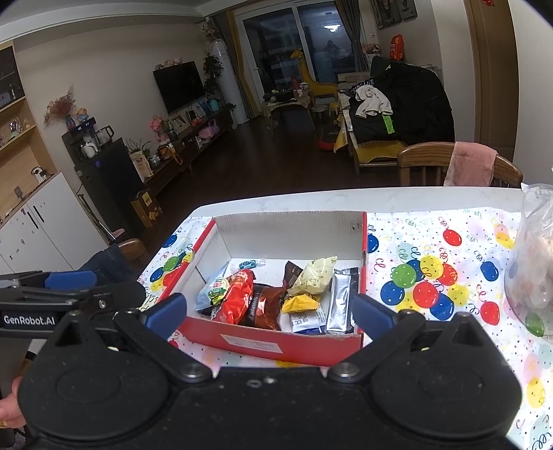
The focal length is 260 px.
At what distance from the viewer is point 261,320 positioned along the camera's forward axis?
0.357 metres

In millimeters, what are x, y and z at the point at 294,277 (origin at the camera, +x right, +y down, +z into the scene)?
(37, 68, 416)

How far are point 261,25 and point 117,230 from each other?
4.237 meters

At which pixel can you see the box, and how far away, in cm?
(276, 341), 28.3 cm

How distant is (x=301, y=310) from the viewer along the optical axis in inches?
13.99

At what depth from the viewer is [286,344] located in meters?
0.284

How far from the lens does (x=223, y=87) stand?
13.457ft

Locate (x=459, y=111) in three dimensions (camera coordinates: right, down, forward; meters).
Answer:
(1.507, -0.996, 1.469)

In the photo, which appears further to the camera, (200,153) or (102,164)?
(200,153)

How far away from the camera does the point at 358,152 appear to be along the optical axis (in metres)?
1.884

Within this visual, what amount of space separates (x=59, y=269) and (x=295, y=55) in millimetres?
4620

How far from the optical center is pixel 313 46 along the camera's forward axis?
144.47 inches

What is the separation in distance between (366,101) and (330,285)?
174.2 cm

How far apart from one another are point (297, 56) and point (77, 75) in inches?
139.75

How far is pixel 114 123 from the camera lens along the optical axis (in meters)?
2.308

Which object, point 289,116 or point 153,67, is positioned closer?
point 153,67

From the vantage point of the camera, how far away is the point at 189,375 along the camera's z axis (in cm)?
5.3

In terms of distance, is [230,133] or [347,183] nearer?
[347,183]
